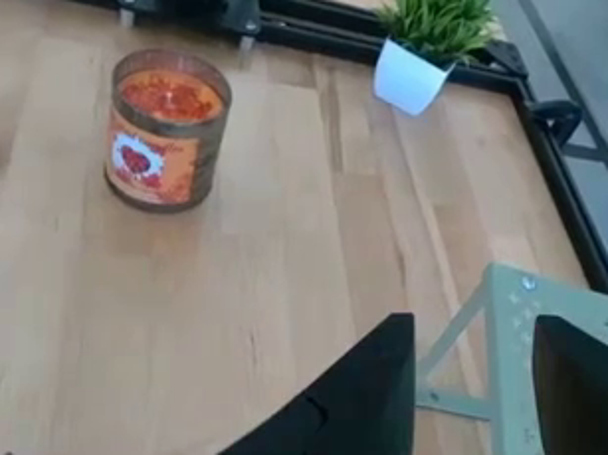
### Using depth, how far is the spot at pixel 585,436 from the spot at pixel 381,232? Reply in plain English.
The actual distance between the spot at pixel 585,436 and the spot at pixel 381,232 is close to 46.0 cm.

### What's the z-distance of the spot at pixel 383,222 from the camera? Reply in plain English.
The estimated depth of the spot at pixel 383,222 from the camera is 54.4 cm.

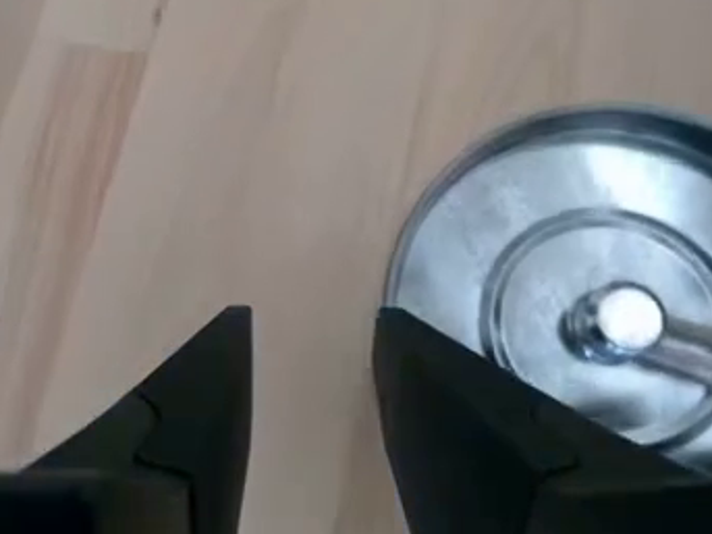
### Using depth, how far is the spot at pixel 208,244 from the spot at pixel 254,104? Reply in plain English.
The actual distance between the spot at pixel 208,244 and the spot at pixel 254,104 is close to 4.8 cm.

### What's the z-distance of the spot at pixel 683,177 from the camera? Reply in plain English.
The estimated depth of the spot at pixel 683,177 from the camera is 13.2 cm.

